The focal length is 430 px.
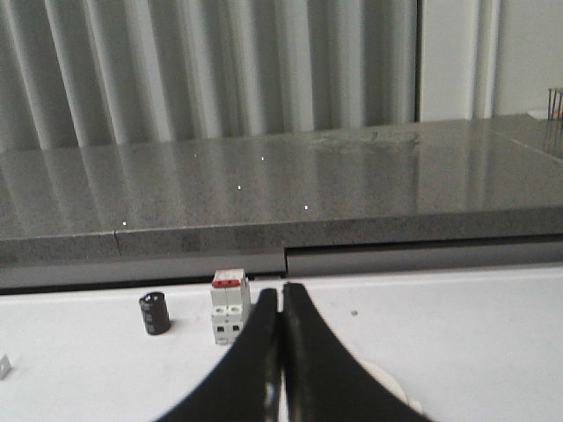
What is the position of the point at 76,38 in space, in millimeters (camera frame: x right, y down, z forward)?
(-513, -413, 1111)

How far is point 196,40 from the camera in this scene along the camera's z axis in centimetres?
108.2

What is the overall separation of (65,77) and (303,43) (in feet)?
2.039

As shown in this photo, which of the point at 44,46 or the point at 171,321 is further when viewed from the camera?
the point at 44,46

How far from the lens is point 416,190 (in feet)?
2.168

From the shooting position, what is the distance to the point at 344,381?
0.070m

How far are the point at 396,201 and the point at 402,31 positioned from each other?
634 millimetres

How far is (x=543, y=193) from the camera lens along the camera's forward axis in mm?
601

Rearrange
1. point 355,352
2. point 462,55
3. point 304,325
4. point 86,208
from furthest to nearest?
point 462,55, point 86,208, point 355,352, point 304,325

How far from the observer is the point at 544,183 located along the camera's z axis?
0.643 m

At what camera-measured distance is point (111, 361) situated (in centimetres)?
49.9

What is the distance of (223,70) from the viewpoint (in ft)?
3.688

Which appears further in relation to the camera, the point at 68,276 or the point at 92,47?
the point at 92,47

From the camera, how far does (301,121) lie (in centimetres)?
115.1

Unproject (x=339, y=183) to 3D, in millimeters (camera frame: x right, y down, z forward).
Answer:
(103, -29, 724)

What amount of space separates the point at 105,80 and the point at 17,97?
26.2 centimetres

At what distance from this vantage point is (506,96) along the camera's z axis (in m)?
1.140

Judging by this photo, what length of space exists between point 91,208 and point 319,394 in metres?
0.702

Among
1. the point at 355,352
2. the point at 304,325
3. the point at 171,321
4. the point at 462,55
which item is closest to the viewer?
the point at 304,325

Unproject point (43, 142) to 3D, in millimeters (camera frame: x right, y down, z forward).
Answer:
(-641, -158, 1192)

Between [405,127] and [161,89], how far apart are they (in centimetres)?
63.5

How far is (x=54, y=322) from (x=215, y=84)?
28.44 inches

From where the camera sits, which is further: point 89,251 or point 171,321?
point 89,251
